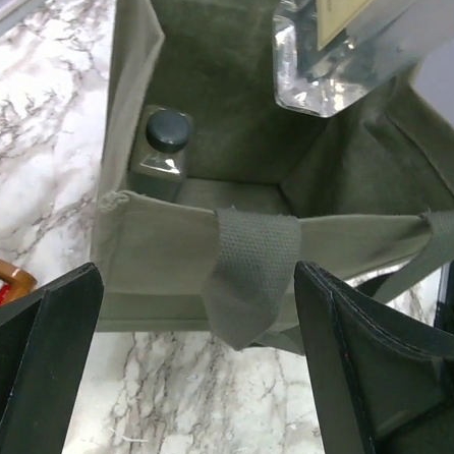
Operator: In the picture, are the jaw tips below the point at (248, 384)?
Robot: No.
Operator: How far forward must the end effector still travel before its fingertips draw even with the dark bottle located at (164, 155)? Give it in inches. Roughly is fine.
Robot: Approximately 7 inches.
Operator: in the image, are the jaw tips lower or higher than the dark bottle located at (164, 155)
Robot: Lower.
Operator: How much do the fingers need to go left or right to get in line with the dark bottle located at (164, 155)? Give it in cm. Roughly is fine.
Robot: Left by 3 centimeters.
